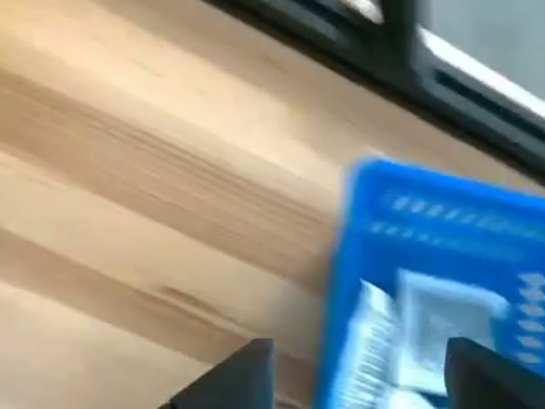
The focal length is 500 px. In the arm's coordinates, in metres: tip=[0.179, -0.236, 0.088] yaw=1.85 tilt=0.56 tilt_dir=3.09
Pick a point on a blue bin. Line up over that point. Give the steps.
Blue bin: at (458, 230)
Where the gripper would land: (297, 355)
Error right in the image: about 0.060 m
Error up in the image: about 0.050 m
Image right, in the arm's axes = (cos(yaw), sin(yaw)) = (cos(1.85), sin(1.85)) = (-0.276, 0.961)
Image up, in the arm's axes = (-sin(yaw), cos(yaw)) = (-0.961, -0.276)
Move = error right * image right + error up * image up = 0.060 * (-0.276, 0.961) + 0.050 * (-0.961, -0.276) = (-0.065, 0.044) m
Goal = tip + move = (0.179, -0.236) + (-0.065, 0.044) = (0.114, -0.192) m
Distance to move = sqrt((-0.065)^2 + 0.044^2) = 0.078 m
Lined up already (within 0.02 m)? 0.078 >= 0.02, so no
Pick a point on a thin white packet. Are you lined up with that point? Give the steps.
Thin white packet: at (449, 308)
Where the gripper would land: (297, 355)
Error right in the image: about 0.066 m
Error up in the image: about 0.021 m
Image right, in the arm's axes = (cos(yaw), sin(yaw)) = (cos(1.85), sin(1.85)) = (-0.276, 0.961)
Image up, in the arm's axes = (-sin(yaw), cos(yaw)) = (-0.961, -0.276)
Move = error right * image right + error up * image up = 0.066 * (-0.276, 0.961) + 0.021 * (-0.961, -0.276) = (-0.038, 0.058) m
Goal = tip + move = (0.179, -0.236) + (-0.038, 0.058) = (0.141, -0.178) m
Distance to move = sqrt((-0.038)^2 + 0.058^2) = 0.069 m
Lined up (within 0.02 m)? 0.069 >= 0.02, so no
